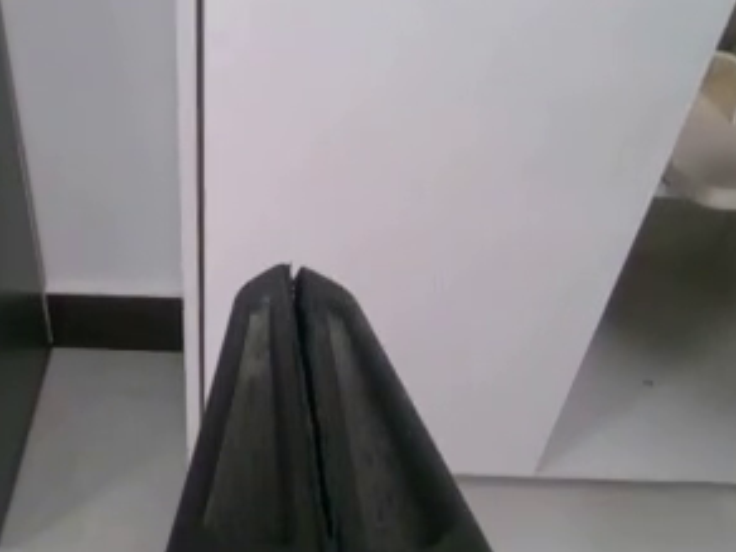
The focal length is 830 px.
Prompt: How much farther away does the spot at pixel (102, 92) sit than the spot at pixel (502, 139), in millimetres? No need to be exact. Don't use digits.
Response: two hundred fifty-seven millimetres

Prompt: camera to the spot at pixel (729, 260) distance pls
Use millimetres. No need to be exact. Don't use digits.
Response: eight hundred fifty-six millimetres

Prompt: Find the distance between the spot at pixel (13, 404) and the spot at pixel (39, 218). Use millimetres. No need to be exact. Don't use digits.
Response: one hundred eighty-three millimetres

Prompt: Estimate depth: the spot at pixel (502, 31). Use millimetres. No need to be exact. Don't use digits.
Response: four hundred eleven millimetres

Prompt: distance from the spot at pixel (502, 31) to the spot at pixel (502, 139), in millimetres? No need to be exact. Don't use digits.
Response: fifty-nine millimetres

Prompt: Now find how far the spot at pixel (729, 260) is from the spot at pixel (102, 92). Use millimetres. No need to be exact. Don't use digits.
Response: five hundred ninety-eight millimetres

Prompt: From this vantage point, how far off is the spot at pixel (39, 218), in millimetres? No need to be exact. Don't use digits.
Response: seven hundred seventy-nine millimetres

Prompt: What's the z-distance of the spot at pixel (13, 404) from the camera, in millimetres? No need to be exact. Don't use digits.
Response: seven hundred twenty-one millimetres

